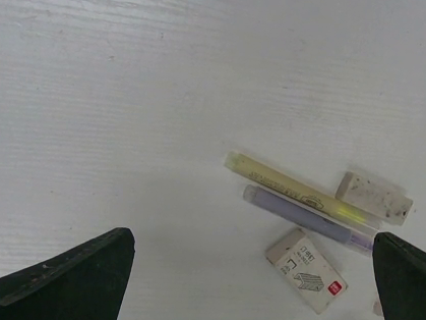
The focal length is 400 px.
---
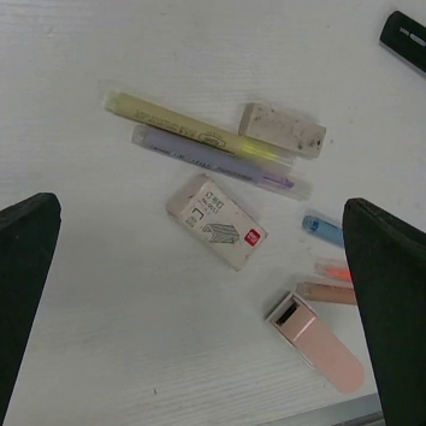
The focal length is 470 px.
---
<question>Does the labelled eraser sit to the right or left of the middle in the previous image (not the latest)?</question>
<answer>right</answer>
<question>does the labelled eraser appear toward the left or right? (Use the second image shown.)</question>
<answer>right</answer>
